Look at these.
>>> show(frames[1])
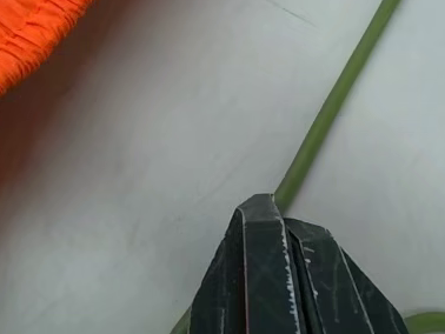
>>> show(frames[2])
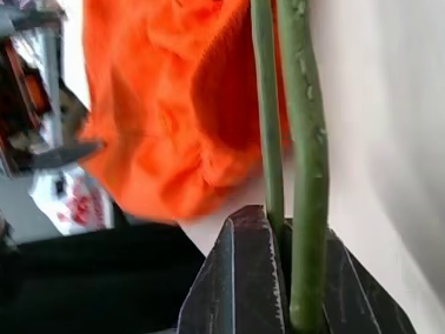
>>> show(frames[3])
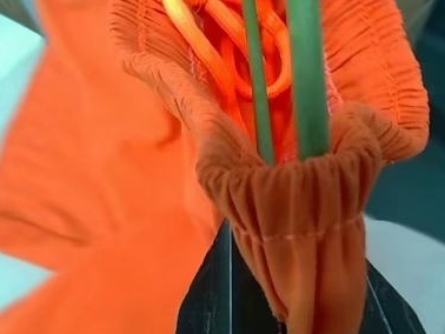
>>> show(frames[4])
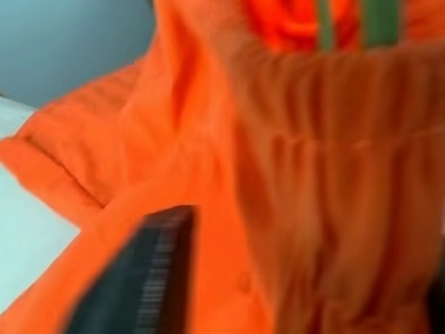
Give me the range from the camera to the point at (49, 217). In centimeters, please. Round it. Looks like 32 centimeters.
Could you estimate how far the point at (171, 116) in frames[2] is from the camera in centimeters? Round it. About 23 centimeters.
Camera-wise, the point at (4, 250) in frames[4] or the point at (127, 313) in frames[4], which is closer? The point at (127, 313) in frames[4].
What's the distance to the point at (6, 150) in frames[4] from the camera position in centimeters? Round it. The depth is 35 centimeters.
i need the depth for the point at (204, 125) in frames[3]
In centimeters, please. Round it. 7 centimeters from the camera.
